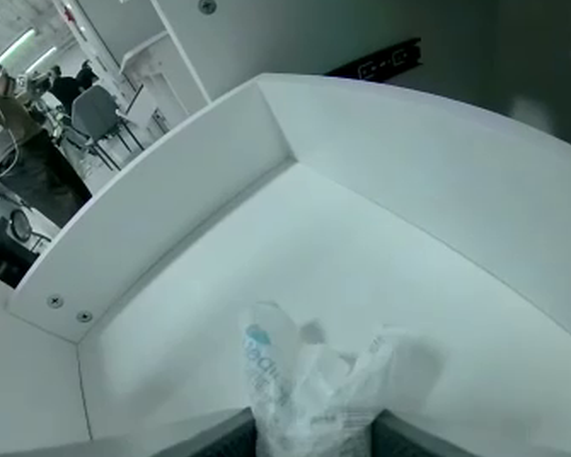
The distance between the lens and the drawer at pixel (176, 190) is 21.3 centimetres.
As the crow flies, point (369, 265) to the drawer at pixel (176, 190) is 16.5 centimetres.
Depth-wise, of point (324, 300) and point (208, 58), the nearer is point (324, 300).
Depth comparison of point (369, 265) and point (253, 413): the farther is point (369, 265).
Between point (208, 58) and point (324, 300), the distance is 21.4 centimetres.
